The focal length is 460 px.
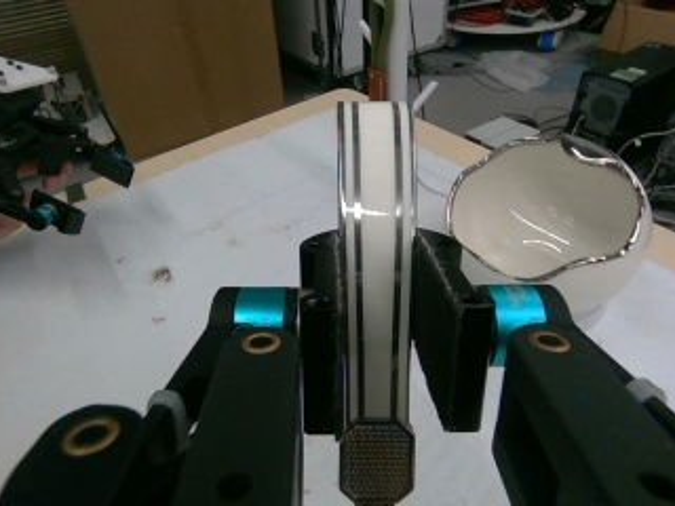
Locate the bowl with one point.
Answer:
(549, 216)

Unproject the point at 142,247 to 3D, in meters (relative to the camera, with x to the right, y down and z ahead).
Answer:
(-0.193, -0.005, 0.450)

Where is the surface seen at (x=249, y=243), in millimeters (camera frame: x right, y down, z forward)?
(-85, -9, 445)

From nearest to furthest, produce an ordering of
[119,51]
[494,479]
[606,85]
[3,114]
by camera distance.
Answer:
[494,479], [3,114], [606,85], [119,51]

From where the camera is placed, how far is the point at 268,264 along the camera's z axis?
0.421 metres

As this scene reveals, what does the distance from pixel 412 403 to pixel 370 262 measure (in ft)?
0.803

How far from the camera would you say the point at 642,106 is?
1.412 meters

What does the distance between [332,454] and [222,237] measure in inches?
9.75

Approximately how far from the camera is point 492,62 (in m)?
2.462

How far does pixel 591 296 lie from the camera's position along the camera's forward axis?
0.297m

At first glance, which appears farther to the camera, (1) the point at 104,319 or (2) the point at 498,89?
(2) the point at 498,89

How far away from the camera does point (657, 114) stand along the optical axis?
148.5 cm

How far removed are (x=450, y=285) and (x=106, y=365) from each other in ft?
1.118

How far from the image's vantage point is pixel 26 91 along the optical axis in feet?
1.149

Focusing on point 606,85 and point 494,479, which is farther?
point 606,85

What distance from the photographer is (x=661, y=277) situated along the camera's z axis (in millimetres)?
381

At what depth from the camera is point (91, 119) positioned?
1.986 meters

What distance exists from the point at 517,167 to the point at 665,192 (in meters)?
1.438
